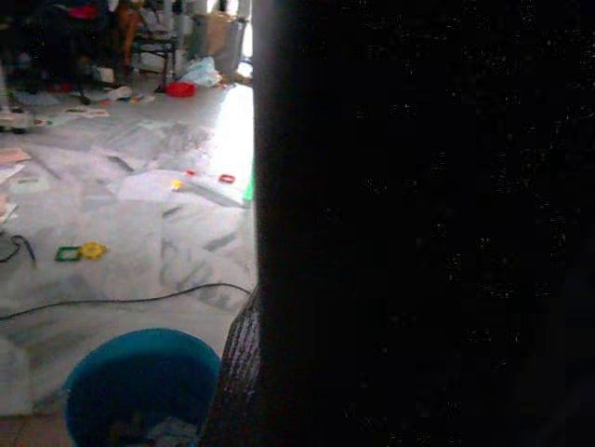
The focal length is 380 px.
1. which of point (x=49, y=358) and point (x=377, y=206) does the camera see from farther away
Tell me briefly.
Probably point (x=49, y=358).
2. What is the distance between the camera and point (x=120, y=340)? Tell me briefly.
Looks like 74cm.
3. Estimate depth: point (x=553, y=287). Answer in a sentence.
The depth is 6cm.
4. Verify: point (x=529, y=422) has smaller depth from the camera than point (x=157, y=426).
yes
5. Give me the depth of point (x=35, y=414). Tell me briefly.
84cm, roughly.
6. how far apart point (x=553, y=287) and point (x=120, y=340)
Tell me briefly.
Looks like 82cm.
